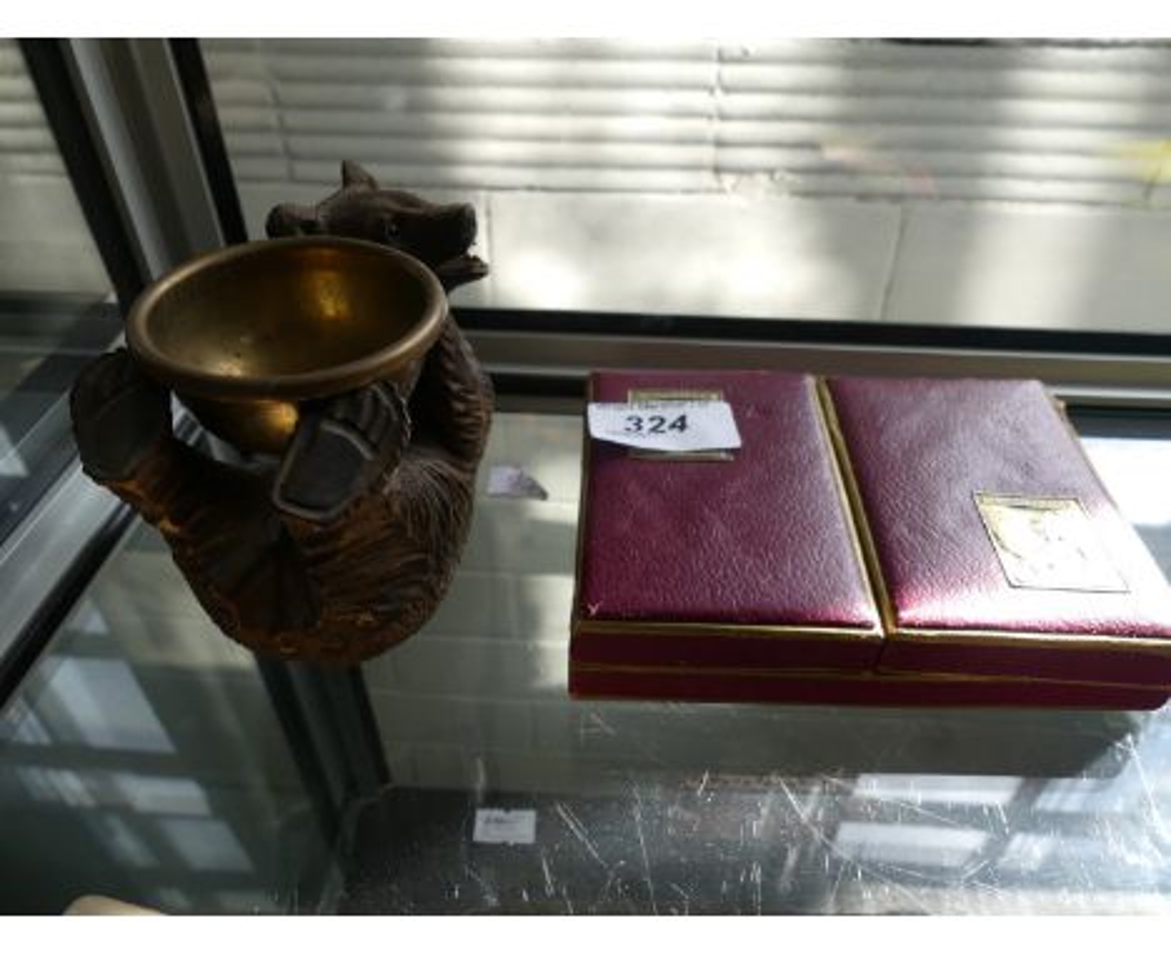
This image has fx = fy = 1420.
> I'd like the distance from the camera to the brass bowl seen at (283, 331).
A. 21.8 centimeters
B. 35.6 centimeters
B
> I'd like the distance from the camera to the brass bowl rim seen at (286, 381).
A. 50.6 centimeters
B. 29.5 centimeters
B
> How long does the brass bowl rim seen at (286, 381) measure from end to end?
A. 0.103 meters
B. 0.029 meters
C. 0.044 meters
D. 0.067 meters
D
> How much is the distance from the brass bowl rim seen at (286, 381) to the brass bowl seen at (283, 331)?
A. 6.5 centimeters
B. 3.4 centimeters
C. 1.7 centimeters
A
